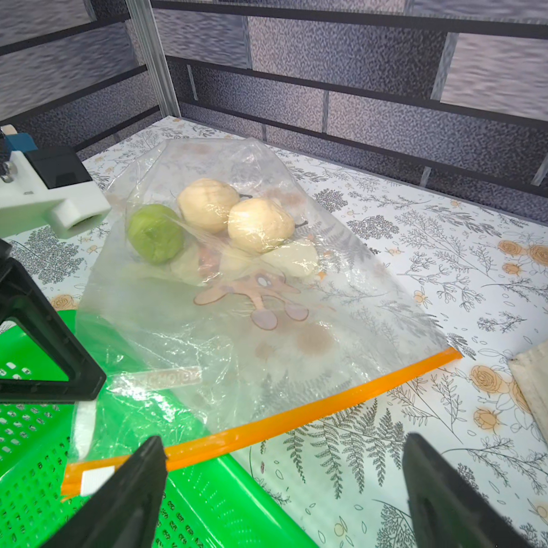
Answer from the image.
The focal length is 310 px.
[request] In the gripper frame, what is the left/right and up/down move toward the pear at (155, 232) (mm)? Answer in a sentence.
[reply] The in-plane displacement from the gripper axis to the pear at (155, 232) amounts to 159 mm to the left and 37 mm down.
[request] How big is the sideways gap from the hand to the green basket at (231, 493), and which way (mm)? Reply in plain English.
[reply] 29 mm to the left to line up with the green basket at (231, 493).
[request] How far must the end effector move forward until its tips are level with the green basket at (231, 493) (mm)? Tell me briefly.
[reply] Around 45 mm forward.
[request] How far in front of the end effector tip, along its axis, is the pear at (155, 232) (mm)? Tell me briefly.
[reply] Approx. 302 mm.
